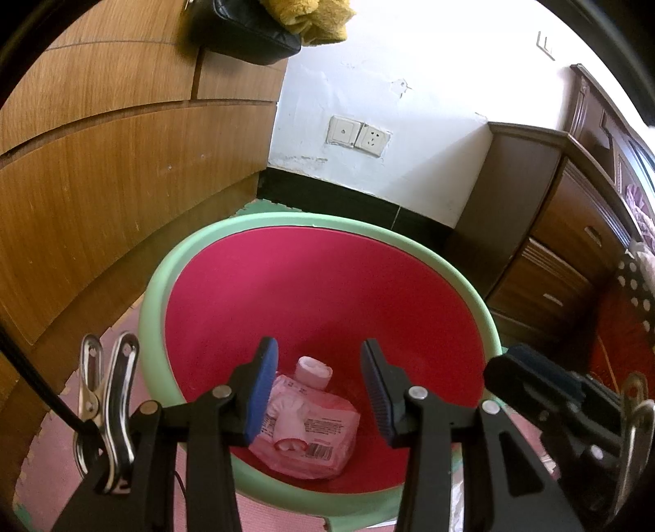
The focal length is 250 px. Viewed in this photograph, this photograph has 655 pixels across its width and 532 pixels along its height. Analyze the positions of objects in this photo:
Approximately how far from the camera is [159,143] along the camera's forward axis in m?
0.290

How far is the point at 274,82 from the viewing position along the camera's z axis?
1.730ft

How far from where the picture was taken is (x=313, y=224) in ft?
0.799

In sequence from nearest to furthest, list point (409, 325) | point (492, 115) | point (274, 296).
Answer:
point (409, 325), point (274, 296), point (492, 115)

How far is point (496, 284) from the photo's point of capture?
447mm

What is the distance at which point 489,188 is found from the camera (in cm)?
53.6

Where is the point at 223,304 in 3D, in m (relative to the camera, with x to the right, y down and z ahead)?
(-0.085, 0.023, 0.219)

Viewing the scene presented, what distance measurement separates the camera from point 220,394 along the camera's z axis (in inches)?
2.89

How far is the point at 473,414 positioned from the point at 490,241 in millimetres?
588

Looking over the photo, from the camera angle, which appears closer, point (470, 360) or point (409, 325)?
point (470, 360)

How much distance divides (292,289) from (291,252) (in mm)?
46

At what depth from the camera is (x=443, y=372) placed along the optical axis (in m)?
0.192

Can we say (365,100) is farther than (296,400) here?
Yes

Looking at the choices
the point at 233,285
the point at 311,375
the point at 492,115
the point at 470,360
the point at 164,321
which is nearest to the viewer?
the point at 164,321

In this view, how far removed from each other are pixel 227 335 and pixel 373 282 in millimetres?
162

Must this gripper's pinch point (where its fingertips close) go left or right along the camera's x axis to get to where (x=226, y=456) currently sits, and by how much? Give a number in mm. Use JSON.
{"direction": "left", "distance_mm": 24}

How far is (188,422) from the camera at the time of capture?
0.207ft

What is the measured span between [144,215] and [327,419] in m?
0.409

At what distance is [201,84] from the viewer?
11.85 inches

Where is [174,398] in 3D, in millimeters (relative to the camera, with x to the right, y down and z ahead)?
(-57, 48, 80)

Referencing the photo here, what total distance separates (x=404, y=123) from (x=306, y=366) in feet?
2.286

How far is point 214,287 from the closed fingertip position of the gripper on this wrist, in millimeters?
113

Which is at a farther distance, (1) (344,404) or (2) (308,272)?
(1) (344,404)

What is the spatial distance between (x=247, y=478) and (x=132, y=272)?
439 millimetres

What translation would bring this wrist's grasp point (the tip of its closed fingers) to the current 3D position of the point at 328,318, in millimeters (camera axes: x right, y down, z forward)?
(15, 11, 167)

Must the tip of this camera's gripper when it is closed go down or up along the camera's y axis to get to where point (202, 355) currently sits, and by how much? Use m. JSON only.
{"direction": "down", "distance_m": 0.030}

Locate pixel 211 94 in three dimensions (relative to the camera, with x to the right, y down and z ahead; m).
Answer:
(-0.195, -0.343, 0.340)
